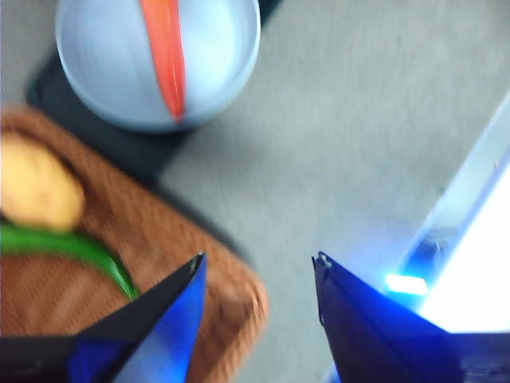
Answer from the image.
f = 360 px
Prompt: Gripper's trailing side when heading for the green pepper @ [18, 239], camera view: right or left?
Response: Right

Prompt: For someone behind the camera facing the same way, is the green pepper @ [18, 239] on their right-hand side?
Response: No

